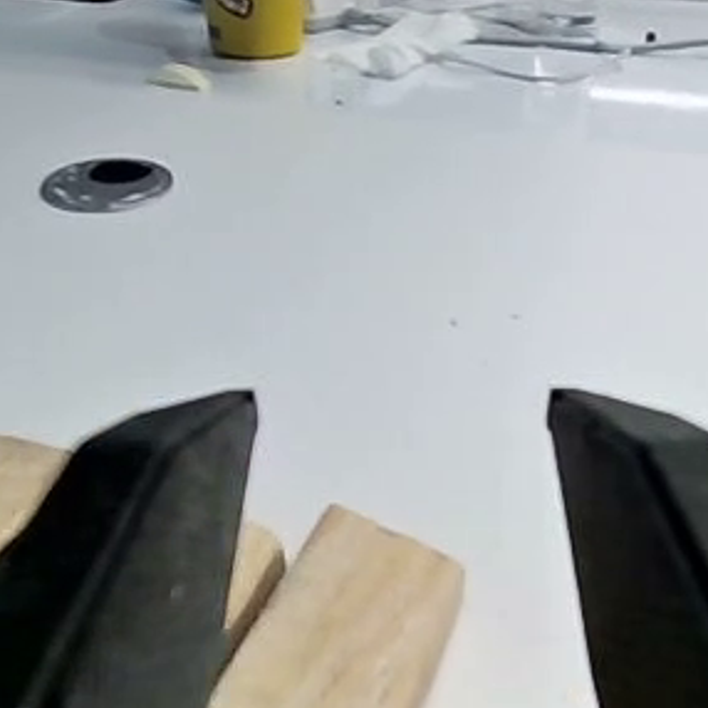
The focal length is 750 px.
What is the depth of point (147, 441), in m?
0.076
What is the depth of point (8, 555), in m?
0.063
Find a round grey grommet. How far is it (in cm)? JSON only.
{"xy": [107, 184], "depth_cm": 35.7}
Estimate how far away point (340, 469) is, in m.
0.212
